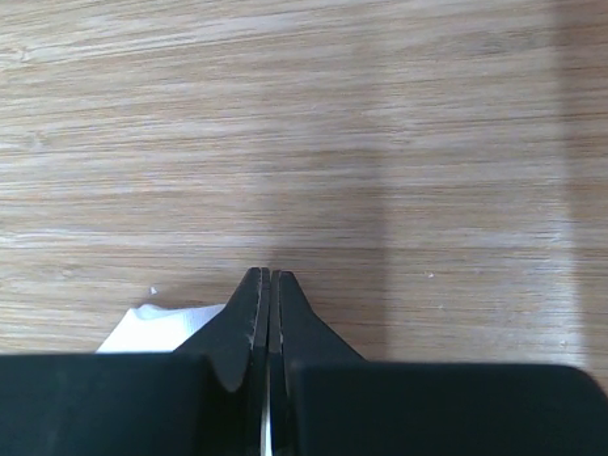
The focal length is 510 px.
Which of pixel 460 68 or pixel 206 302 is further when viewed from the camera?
pixel 206 302

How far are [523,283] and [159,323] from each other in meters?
0.11

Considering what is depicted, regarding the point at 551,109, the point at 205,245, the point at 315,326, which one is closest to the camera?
the point at 315,326

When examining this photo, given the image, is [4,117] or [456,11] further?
[4,117]

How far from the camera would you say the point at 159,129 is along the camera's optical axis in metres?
0.16

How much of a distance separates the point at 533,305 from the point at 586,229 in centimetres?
2.3

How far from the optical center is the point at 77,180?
0.547 feet

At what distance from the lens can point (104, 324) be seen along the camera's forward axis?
6.65 inches

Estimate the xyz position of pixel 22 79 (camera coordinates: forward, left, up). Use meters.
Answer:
(0.168, 0.096, 0.051)

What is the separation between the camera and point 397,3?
0.453ft

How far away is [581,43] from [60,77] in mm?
153

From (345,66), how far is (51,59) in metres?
0.10

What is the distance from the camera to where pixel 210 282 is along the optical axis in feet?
0.52

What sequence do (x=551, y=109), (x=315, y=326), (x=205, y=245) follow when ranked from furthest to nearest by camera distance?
(x=205, y=245) > (x=551, y=109) > (x=315, y=326)

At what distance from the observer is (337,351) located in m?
0.09

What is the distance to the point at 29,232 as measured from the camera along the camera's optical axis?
173 millimetres

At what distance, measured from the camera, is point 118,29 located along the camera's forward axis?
158 millimetres

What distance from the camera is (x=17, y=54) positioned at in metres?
0.17

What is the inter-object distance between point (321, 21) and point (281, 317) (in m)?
0.09

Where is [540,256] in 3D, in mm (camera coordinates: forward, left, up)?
(136, -61, -7)

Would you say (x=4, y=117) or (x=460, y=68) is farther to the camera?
(x=4, y=117)

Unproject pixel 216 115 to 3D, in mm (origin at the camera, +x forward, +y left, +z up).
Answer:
(153, 26, 34)
